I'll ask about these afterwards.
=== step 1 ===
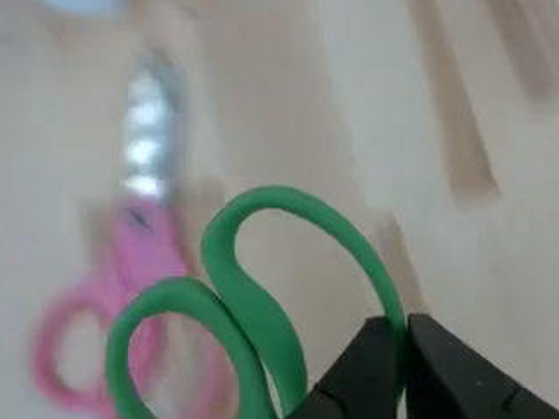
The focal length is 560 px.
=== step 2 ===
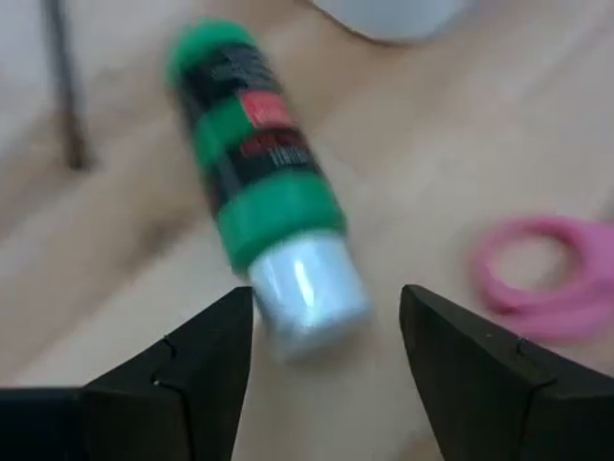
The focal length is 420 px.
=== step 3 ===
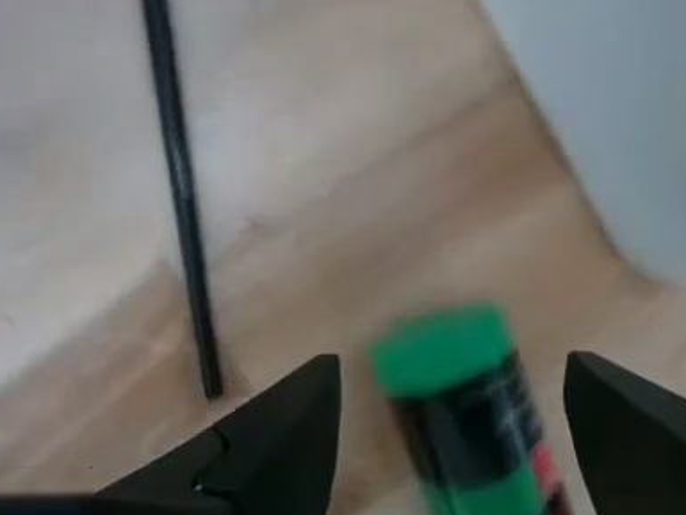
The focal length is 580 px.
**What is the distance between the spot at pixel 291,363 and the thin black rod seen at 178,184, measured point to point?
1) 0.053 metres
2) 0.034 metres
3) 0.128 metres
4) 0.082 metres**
1

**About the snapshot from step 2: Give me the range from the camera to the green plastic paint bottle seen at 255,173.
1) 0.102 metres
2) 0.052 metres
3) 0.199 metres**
1

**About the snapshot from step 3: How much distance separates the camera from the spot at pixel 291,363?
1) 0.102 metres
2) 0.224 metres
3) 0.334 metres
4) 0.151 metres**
4

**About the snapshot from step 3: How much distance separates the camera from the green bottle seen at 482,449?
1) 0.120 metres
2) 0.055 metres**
1

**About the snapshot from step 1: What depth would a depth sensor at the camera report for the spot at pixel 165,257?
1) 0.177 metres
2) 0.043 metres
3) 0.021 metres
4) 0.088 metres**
1

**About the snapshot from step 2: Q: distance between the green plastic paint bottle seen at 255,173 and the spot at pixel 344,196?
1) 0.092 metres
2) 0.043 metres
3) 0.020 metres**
2

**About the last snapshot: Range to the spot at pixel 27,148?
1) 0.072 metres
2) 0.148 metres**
2

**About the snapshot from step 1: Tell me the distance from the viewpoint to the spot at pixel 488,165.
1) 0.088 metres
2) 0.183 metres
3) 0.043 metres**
2

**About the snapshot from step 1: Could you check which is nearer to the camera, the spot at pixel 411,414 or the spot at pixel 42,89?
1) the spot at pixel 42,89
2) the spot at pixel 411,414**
2

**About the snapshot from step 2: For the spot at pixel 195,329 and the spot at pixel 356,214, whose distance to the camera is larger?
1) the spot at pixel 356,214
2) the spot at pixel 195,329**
1

